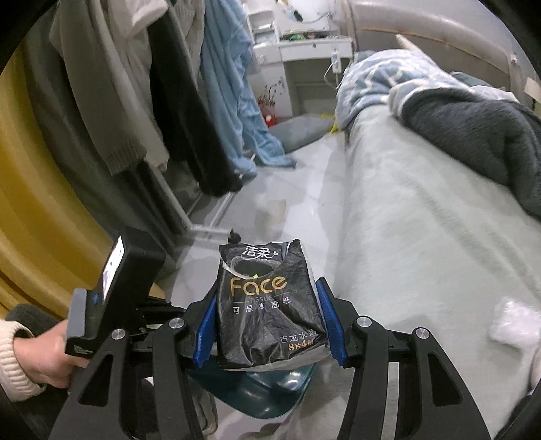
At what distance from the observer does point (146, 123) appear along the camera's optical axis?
1.145ft

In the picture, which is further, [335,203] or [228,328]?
[335,203]

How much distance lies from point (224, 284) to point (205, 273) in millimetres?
671

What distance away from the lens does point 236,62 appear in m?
0.670

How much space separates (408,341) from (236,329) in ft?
0.255

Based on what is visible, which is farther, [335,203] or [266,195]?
[266,195]

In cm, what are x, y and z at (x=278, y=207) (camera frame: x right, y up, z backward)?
(3.5, 8.4, -87.4)

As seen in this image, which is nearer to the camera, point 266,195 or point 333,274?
point 333,274

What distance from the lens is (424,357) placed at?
0.155 feet

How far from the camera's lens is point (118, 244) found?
0.397 ft

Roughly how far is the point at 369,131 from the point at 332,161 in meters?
0.683

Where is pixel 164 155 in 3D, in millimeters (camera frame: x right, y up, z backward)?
(-252, 172, -430)

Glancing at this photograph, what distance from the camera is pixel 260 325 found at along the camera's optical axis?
3.53 inches

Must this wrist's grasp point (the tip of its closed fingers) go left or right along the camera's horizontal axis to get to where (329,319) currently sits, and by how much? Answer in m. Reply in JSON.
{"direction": "right", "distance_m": 0.026}

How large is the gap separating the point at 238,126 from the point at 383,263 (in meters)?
0.931

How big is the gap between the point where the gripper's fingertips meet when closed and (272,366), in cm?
5.6

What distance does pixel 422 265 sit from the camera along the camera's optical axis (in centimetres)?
14.7

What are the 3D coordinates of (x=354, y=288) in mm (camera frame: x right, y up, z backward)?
(85, -60, -190)

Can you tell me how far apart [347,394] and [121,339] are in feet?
0.497

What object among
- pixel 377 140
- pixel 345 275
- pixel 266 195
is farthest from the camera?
pixel 266 195

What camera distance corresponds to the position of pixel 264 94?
1284mm

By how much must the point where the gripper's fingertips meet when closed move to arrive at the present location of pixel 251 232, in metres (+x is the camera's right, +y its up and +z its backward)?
(-0.076, 0.021, -0.686)

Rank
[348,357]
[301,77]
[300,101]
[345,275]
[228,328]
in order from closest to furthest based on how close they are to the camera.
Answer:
[348,357] < [228,328] < [345,275] < [301,77] < [300,101]

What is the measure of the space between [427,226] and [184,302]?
28.60 inches

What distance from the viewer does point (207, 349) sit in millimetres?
73

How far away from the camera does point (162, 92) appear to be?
1.122 feet

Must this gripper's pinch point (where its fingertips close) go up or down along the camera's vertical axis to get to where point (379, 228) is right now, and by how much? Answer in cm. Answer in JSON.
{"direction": "up", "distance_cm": 3.6}
